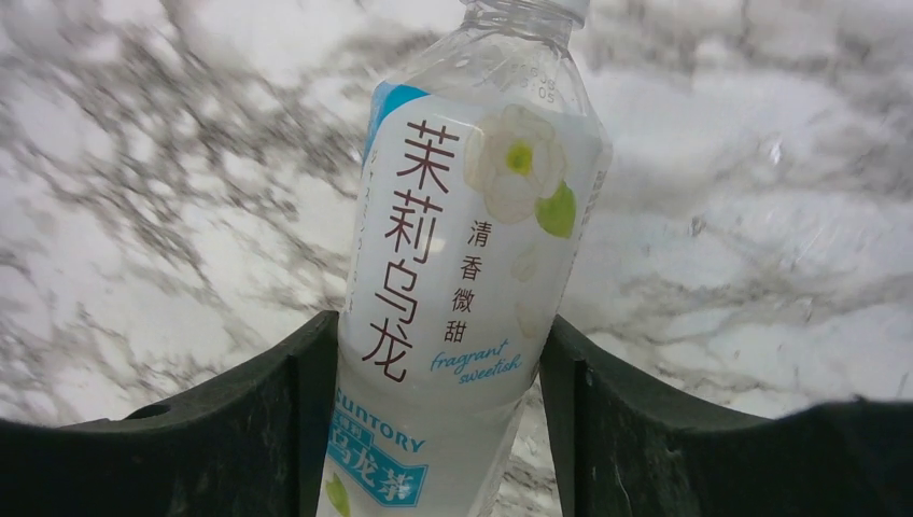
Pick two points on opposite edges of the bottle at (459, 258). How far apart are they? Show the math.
Real size ≈ 4.9 cm
Edge pixels: (354, 243), (567, 274)
Size in the image = √((567 - 354)² + (274 - 243)²) = 215 px
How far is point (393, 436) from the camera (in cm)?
11.4
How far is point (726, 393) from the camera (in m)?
0.224
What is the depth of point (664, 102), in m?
0.216
